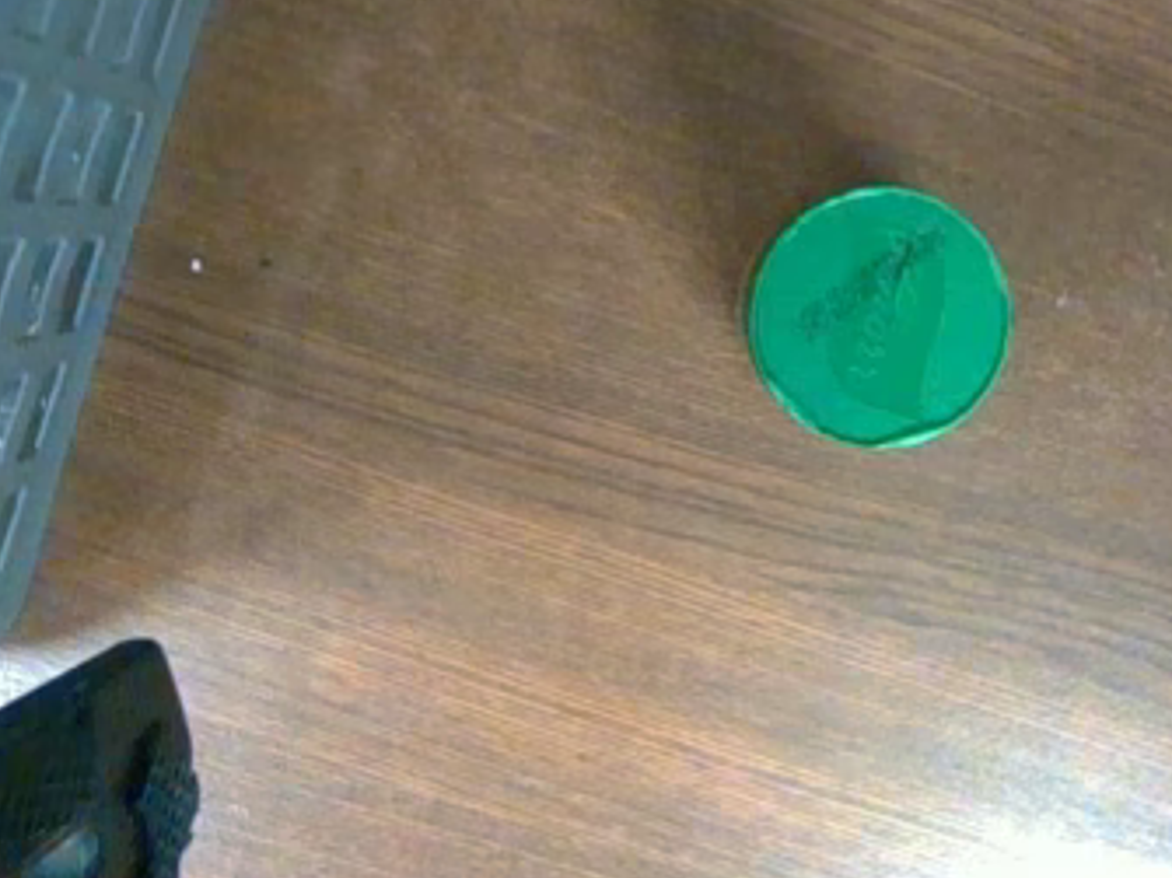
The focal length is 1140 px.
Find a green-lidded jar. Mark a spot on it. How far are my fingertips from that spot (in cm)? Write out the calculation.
Where the fingertips would meet: at (741, 699), depth ~ 9.5 cm
Green-lidded jar: at (876, 292), depth ~ 28.6 cm
Ahead = object depth - fingertip depth = 28.6 - 9.5 = 19.1 cm
Right of the fingertips ~ 3.2 cm
Down from the fingertips ~ -3.5 cm
Total distance = sqrt(ahead**2 + right**2 + down**2) = sqrt(19.1**2 + 3.2**2 + (-3.5)**2) = 19.7 cm
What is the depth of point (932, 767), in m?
0.370
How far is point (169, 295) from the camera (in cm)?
35.9
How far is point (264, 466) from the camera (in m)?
0.361
